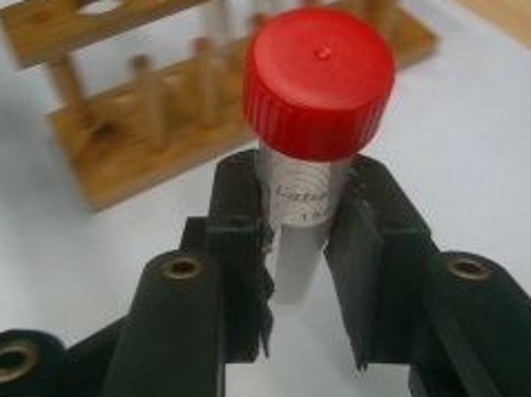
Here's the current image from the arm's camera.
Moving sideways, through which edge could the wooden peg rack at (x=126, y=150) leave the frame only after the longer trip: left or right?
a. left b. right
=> b
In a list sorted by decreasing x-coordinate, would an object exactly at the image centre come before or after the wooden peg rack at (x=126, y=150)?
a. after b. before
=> b
